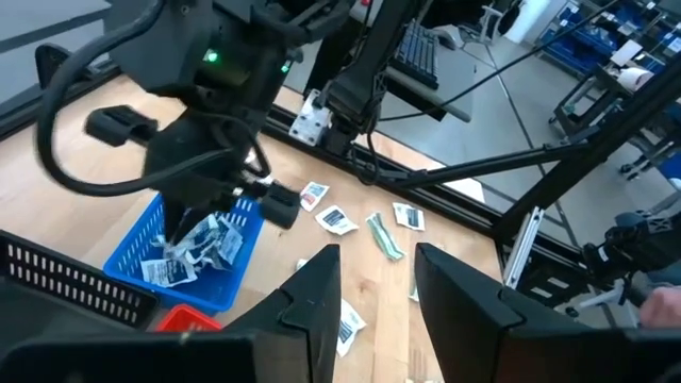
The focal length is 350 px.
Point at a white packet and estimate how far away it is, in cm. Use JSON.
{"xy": [332, 218], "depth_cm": 52.5}
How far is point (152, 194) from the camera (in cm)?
42.6
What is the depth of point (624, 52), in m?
4.15
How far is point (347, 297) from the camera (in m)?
0.44
